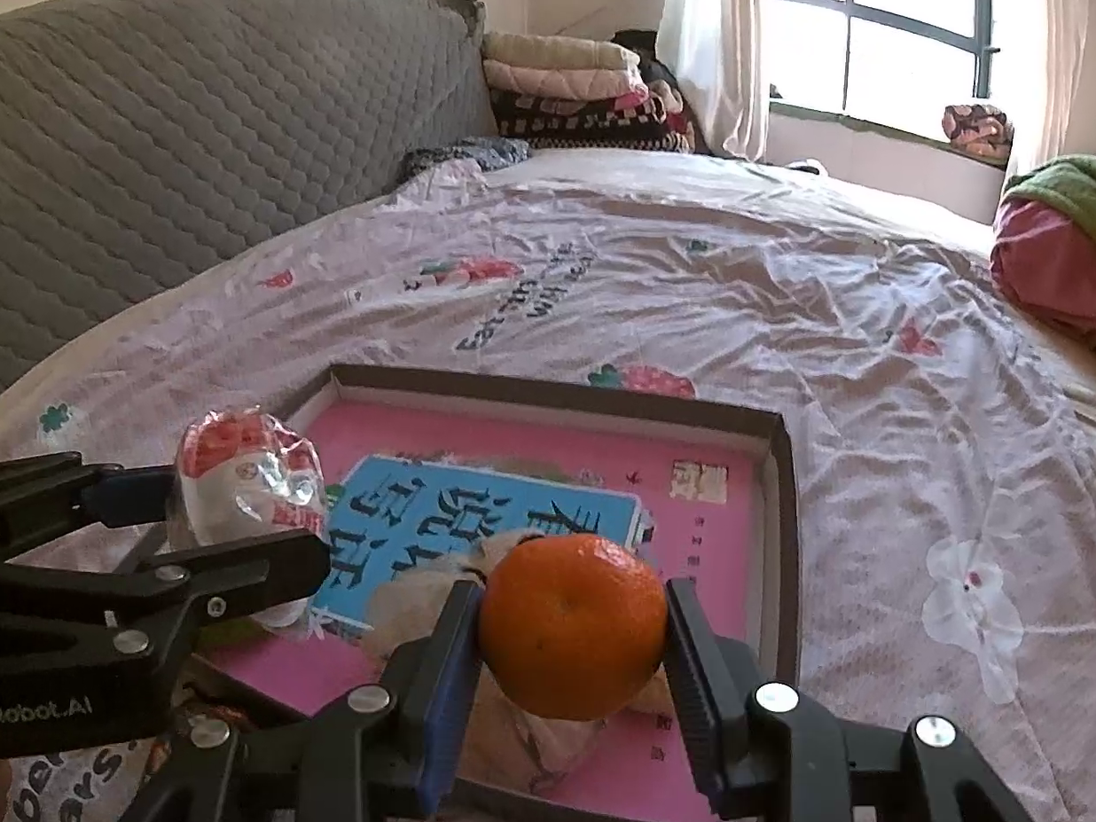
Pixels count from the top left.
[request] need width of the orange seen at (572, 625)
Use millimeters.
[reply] Looks like 37 mm.
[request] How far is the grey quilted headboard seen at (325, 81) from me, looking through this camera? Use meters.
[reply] That's 0.876 m.
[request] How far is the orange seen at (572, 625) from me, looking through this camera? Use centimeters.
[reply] The depth is 9.8 cm.
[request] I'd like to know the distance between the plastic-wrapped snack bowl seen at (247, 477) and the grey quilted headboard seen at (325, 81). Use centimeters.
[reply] 118.9 cm
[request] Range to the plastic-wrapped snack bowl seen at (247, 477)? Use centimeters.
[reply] About 13.2 cm from the camera.
